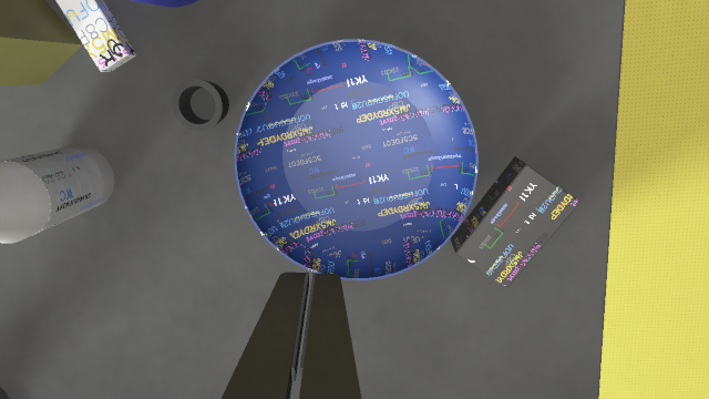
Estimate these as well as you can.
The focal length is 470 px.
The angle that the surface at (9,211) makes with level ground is 62 degrees.
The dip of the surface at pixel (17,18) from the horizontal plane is 90 degrees.
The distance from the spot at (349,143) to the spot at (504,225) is 12.6 cm.
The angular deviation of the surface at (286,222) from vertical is 45 degrees.
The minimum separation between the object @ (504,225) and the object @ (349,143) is 1.4 cm.
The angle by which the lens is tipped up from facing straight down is 16 degrees.
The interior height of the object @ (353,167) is 3.4 cm.
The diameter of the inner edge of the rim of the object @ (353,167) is 16.2 cm.
